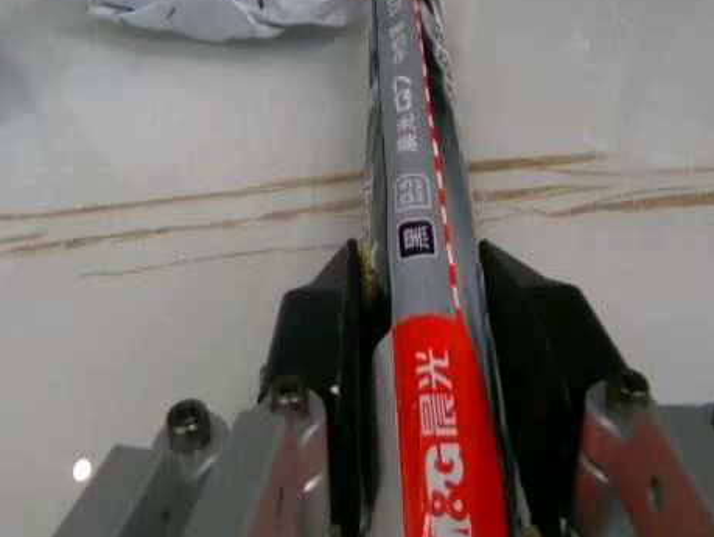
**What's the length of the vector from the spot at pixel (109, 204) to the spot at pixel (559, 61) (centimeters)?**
15.7 cm

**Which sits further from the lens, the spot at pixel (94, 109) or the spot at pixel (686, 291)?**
the spot at pixel (94, 109)

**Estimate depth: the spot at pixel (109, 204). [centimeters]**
14.3 cm

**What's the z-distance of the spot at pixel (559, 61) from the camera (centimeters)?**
18.5 cm

